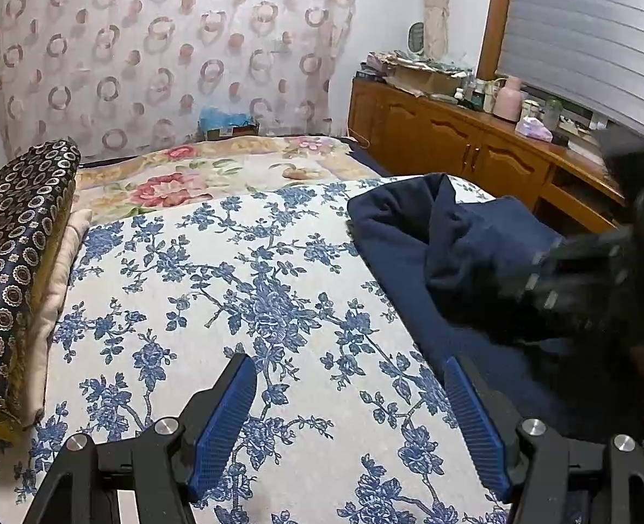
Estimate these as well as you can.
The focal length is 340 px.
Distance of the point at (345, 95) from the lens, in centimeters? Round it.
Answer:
Around 207 cm
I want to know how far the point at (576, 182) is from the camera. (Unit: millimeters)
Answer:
Around 1043 mm
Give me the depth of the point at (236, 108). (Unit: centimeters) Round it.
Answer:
Around 181 cm
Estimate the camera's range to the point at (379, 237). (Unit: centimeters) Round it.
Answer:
Around 31 cm
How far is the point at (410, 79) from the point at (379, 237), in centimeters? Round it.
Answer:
Around 166 cm
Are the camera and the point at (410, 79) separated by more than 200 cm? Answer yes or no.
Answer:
No
